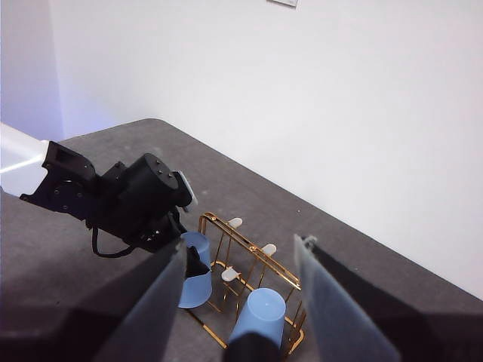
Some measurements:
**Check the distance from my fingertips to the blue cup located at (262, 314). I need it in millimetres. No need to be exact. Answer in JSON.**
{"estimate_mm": 372}

